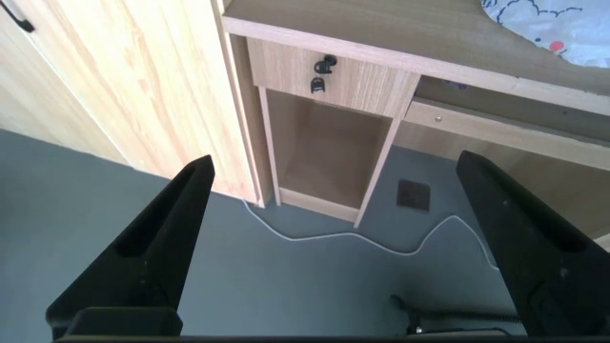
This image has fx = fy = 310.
The range offset of pixel column 255, row 269 beyond pixel column 104, row 89 is 292 millimetres.
Judging by eye, pixel column 166, row 121 is 787 millimetres from the camera.
The distance from pixel column 466, row 98 to pixel column 576, row 81 is 145 millimetres.
The distance from the grey floor at column 113, row 199 to pixel column 507, row 32 is 1262 millimetres.
The distance from the camera to the grey floor at column 113, row 199 is 1155 millimetres.
The distance between the lens and pixel column 576, row 81 is 445 millimetres.
Taking depth into account, pixel column 166, row 121 and pixel column 255, row 269 are 542 millimetres apart.
